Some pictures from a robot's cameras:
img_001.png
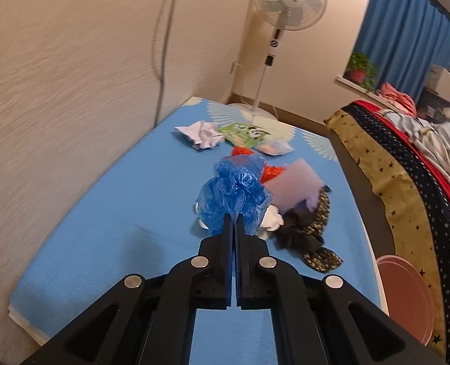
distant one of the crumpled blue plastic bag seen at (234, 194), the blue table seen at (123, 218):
blue table
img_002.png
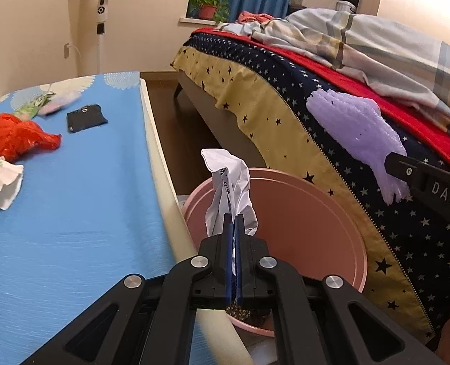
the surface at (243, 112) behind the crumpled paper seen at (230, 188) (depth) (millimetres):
363
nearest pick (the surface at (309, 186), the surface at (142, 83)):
surface at (309, 186)
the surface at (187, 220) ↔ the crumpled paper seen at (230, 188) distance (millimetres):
140
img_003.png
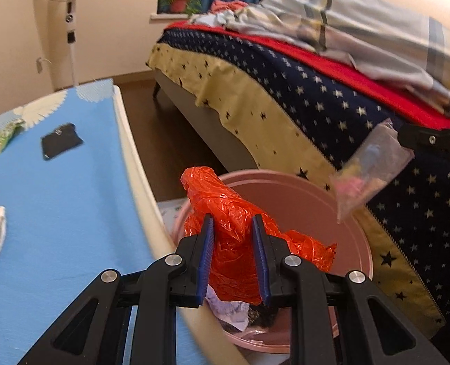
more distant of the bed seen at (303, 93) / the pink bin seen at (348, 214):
bed
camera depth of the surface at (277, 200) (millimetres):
339
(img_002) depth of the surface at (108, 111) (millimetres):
328
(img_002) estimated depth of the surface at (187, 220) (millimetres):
258
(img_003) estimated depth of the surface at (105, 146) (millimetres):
259
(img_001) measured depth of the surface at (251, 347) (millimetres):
176
